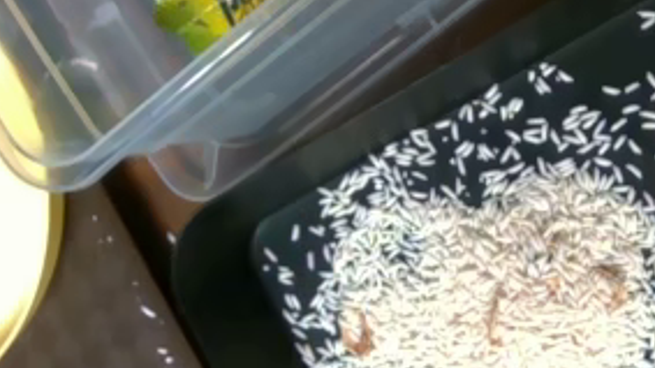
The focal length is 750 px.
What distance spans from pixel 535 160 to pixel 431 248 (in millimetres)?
50

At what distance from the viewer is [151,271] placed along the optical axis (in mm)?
321

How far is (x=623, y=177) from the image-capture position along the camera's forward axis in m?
0.248

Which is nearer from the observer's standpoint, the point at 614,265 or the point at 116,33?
the point at 614,265

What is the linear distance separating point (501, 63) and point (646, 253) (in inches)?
3.27

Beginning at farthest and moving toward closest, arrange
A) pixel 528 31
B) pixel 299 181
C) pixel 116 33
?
pixel 116 33, pixel 299 181, pixel 528 31

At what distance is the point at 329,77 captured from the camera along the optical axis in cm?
27.9

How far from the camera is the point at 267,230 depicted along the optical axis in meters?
0.300

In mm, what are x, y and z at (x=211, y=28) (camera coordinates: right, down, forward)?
(-41, -57, 284)

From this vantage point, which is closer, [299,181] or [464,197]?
[464,197]

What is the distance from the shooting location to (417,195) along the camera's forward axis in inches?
10.85

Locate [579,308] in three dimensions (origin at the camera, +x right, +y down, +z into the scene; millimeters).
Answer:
(89, 44, 256)

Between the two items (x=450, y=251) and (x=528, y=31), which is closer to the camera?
(x=528, y=31)

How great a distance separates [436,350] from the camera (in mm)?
276

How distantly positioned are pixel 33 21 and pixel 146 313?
0.401 ft

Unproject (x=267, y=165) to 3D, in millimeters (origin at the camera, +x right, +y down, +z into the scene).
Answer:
(-21, -7, 285)

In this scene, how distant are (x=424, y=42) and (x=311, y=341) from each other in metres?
0.122

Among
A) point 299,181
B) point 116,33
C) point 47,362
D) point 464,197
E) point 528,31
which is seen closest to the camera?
point 528,31

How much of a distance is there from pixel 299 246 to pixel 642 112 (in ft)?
0.449

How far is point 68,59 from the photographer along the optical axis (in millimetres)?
289

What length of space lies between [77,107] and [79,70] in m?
0.060

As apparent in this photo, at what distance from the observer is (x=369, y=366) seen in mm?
287

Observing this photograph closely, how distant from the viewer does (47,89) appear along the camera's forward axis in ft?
0.797
